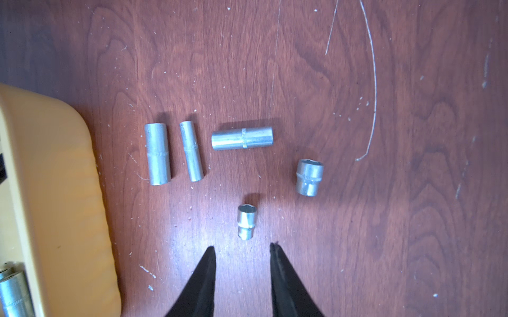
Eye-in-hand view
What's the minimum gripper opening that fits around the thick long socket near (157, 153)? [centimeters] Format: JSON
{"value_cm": 1.6}
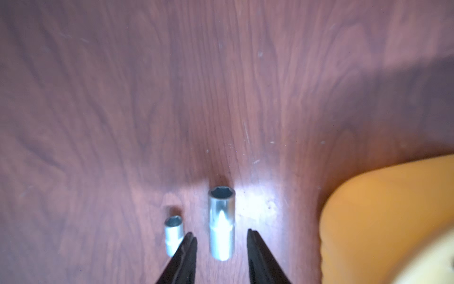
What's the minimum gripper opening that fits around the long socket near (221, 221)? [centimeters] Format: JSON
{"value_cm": 1.9}
